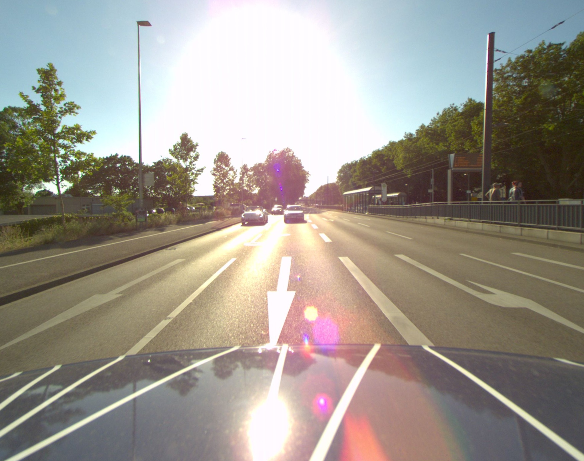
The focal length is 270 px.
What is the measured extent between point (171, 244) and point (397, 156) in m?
59.3

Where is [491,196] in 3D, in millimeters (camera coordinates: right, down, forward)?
(8290, -1428, 11446)

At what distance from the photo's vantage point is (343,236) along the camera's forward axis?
43.8 ft

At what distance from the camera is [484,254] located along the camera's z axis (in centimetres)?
830

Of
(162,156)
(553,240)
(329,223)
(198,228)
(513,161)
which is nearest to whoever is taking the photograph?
(553,240)

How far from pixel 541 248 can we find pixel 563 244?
21.1 inches

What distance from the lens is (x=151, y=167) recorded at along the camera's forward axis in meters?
77.6

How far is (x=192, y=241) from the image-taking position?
12.6 metres

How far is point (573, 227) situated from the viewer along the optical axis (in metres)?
8.26

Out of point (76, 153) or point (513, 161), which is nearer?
point (76, 153)

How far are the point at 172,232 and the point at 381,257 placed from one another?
11469 millimetres

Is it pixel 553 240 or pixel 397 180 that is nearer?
pixel 553 240

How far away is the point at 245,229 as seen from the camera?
1799 cm

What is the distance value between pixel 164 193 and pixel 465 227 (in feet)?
235

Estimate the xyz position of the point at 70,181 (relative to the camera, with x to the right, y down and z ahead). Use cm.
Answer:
(-946, -209, 1124)

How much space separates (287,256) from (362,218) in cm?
2024

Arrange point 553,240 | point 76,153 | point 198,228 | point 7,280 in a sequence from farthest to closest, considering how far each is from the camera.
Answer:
1. point 198,228
2. point 76,153
3. point 553,240
4. point 7,280

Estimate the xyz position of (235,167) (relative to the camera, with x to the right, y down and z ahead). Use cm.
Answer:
(-819, -911, 3798)

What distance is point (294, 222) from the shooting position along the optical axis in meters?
22.4

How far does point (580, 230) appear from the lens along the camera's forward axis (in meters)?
8.04

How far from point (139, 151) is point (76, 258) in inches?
377

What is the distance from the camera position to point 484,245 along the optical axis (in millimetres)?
9780

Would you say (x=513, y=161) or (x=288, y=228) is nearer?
(x=288, y=228)
